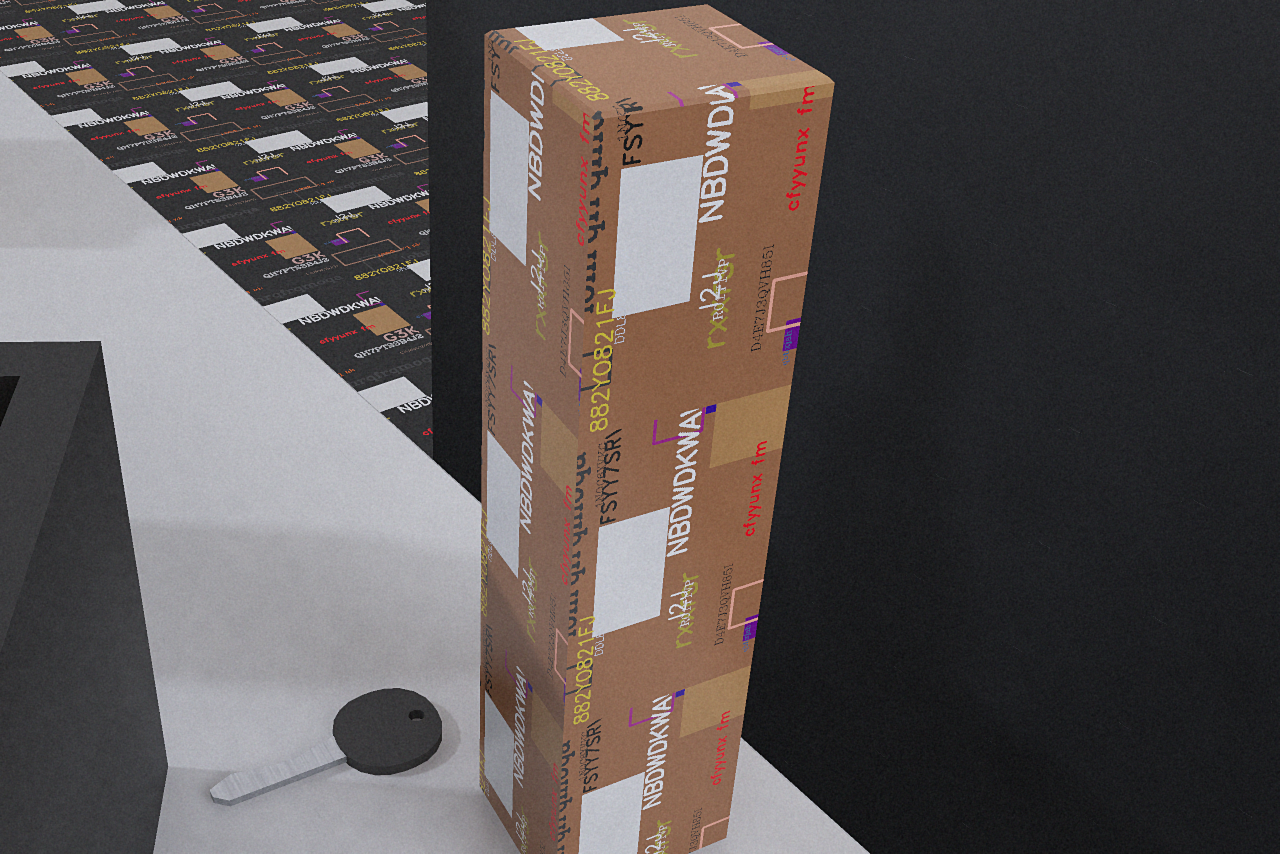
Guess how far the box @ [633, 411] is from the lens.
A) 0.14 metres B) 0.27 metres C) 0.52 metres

B

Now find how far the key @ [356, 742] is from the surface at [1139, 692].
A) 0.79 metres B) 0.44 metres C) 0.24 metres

B

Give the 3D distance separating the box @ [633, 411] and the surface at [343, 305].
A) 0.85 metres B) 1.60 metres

B

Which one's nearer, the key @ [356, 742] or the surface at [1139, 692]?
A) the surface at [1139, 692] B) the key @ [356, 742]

B

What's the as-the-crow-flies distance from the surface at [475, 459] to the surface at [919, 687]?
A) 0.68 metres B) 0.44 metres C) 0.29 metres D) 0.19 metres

B

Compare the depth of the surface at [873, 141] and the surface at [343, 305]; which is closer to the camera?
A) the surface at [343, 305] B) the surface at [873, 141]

B

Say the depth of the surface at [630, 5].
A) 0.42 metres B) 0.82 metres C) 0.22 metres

B

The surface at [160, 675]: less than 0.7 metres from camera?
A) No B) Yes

B

